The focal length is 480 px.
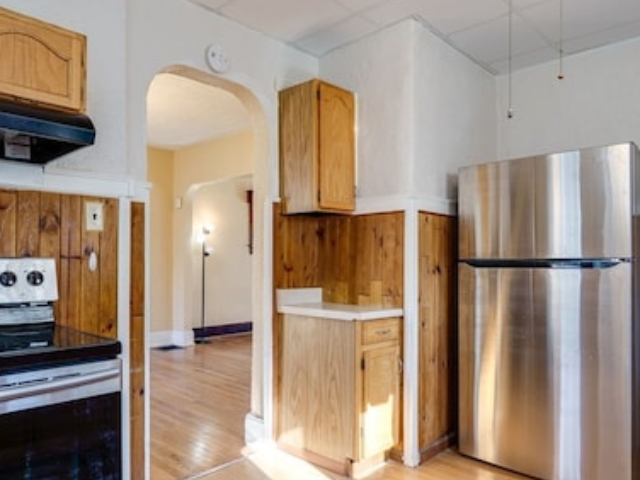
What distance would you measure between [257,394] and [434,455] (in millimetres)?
1124

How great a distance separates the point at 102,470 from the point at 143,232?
120cm

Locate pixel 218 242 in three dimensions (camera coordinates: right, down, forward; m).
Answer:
(-1.59, 0.05, 7.29)

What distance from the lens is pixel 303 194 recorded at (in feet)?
9.60

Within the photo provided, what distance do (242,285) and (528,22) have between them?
5.53 m

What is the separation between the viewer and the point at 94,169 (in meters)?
1.98

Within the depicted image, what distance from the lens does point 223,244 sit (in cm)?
737

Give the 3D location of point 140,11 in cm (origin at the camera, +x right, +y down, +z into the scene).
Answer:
(-90, -113, 234)

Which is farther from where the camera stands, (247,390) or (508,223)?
(247,390)

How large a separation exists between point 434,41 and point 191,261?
4465mm

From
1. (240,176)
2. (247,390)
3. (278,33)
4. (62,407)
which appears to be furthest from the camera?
(240,176)

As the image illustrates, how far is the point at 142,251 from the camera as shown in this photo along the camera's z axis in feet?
7.39

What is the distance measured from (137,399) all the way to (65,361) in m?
1.03

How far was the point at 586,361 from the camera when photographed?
8.40 ft

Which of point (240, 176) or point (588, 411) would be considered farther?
point (240, 176)

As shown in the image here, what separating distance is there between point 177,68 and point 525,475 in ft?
9.40

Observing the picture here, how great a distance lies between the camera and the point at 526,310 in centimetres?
273

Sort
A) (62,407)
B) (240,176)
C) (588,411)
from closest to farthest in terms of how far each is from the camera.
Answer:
(62,407) → (588,411) → (240,176)

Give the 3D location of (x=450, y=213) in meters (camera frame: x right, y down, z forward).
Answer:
(0.80, -0.16, 3.24)

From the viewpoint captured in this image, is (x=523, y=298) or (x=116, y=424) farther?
(x=523, y=298)

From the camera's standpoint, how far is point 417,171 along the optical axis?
2.94m

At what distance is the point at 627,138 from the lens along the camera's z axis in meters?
3.38

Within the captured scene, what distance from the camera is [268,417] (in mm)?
3000
